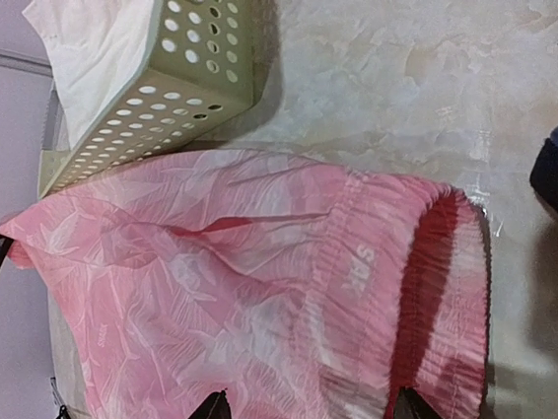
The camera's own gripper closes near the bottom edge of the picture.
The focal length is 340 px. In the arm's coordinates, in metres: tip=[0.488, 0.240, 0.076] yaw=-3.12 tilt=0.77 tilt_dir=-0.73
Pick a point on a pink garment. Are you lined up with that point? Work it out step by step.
Pink garment: pixel (229, 256)
Going straight down, the gripper lands at: (357, 380)
Error right in the image: about -0.097 m
Error up in the image: about 0.047 m
Image right, in the arm's axes = (cos(yaw), sin(yaw)) = (cos(-3.12), sin(-3.12)) = (-1.000, -0.022)
Image up, in the arm's axes = (-sin(yaw), cos(yaw)) = (0.022, -1.000)
Move = error right * image right + error up * image up = -0.097 * (-1.000, -0.022) + 0.047 * (0.022, -1.000) = (0.098, -0.045) m
New position = tip + move = (0.488, 0.240) + (0.098, -0.045) = (0.586, 0.195) m
Length of the move = sqrt(0.098^2 + (-0.045)^2) = 0.108 m
Lined up (within 0.02 m)? 0.108 >= 0.02, so no
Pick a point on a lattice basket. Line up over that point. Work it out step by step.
Lattice basket: pixel (191, 84)
Going straight down, the gripper lands at: (357, 380)
Error right in the image: about -0.080 m
Error up in the image: about 0.137 m
Image right, in the arm's axes = (cos(yaw), sin(yaw)) = (cos(-3.12), sin(-3.12)) = (-1.000, -0.022)
Image up, in the arm's axes = (-sin(yaw), cos(yaw)) = (0.022, -1.000)
Move = error right * image right + error up * image up = -0.080 * (-1.000, -0.022) + 0.137 * (0.022, -1.000) = (0.083, -0.135) m
New position = tip + move = (0.488, 0.240) + (0.083, -0.135) = (0.571, 0.105) m
Length of the move = sqrt(0.083^2 + (-0.135)^2) = 0.158 m
Lined up already (within 0.02 m)? 0.158 >= 0.02, so no
